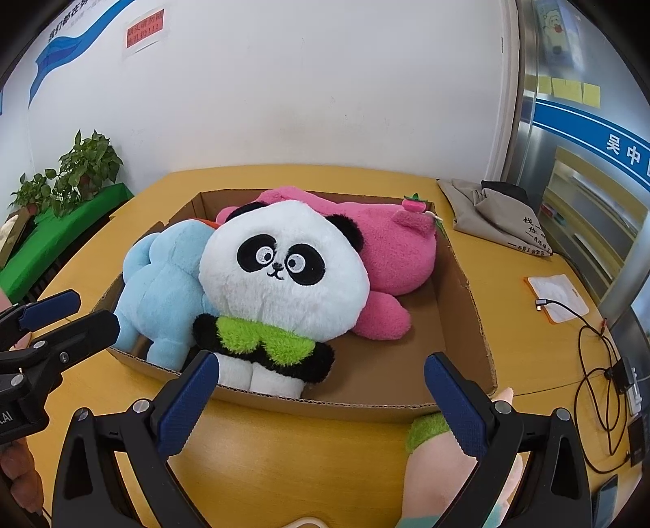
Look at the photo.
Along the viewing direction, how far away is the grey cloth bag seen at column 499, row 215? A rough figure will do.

50 centimeters

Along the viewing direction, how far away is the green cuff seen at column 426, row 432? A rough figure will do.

17 centimeters

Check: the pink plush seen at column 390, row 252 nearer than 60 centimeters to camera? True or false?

true

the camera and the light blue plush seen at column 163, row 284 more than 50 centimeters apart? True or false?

false

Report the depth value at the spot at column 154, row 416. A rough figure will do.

6 centimeters

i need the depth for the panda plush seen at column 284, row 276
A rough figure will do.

20 centimeters

